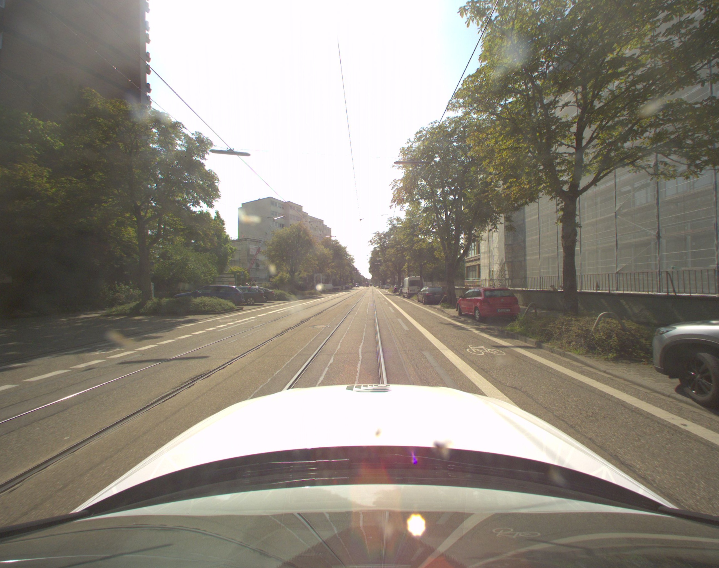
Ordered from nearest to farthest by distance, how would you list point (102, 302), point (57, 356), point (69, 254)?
point (57, 356), point (69, 254), point (102, 302)

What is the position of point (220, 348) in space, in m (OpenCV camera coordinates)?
(-3.59, 1.62, 6.68)

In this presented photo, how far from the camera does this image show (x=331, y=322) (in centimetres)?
1075

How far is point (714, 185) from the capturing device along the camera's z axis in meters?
12.9

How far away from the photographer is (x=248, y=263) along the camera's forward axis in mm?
58674

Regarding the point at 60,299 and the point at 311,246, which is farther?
the point at 311,246

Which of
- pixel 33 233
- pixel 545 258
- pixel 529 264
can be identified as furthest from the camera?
pixel 529 264

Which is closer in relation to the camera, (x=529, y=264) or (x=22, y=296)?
(x=22, y=296)

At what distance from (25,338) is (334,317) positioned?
33.3 feet

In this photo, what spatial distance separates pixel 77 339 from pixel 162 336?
2.61 metres

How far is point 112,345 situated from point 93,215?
9516mm

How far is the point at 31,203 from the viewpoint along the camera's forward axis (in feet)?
44.7

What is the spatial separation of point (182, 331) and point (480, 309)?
450 inches

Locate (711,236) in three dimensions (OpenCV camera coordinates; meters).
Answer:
(16.87, -2.21, 13.08)

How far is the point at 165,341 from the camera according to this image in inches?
305

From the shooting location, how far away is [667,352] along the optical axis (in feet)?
12.5

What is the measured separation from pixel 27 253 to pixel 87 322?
242 inches

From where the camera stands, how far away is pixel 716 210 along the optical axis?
506 inches

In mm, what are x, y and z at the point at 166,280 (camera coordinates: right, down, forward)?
(-18374, -143, 24940)

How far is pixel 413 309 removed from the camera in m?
16.4

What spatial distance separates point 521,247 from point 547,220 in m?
7.80

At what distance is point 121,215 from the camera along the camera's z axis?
13.6m

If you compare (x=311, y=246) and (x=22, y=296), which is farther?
(x=311, y=246)
